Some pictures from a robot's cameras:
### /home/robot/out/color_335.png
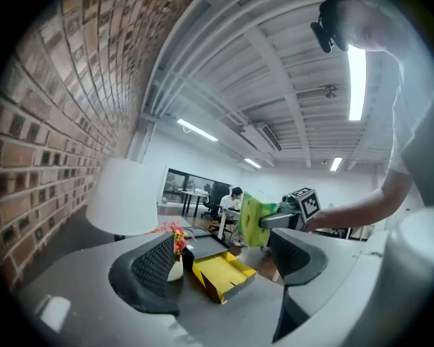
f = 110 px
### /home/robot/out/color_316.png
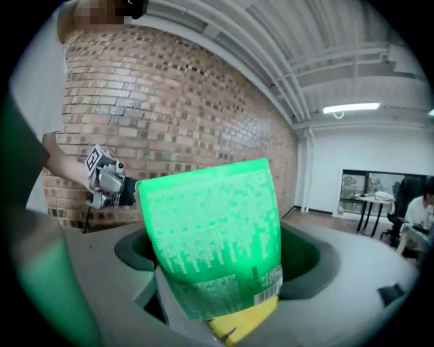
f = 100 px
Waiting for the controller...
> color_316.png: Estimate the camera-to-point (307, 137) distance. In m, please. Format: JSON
{"estimate_m": 2.18}
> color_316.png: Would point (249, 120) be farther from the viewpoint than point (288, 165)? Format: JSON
{"estimate": false}
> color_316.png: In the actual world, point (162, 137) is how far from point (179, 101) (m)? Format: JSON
{"estimate_m": 0.30}
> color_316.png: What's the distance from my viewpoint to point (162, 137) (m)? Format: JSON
{"estimate_m": 0.58}
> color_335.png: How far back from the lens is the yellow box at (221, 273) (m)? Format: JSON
{"estimate_m": 0.34}
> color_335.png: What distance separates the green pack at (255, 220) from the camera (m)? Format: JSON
{"estimate_m": 0.23}
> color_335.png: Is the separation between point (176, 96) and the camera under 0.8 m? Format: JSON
{"estimate": false}
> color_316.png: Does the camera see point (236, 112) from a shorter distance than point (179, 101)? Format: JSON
{"estimate": false}
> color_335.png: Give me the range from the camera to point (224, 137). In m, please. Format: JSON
{"estimate_m": 3.34}
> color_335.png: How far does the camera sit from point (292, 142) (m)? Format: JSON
{"estimate_m": 2.75}
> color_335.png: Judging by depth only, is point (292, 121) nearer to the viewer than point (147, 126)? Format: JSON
{"estimate": true}
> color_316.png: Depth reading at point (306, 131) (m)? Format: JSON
{"estimate_m": 2.10}
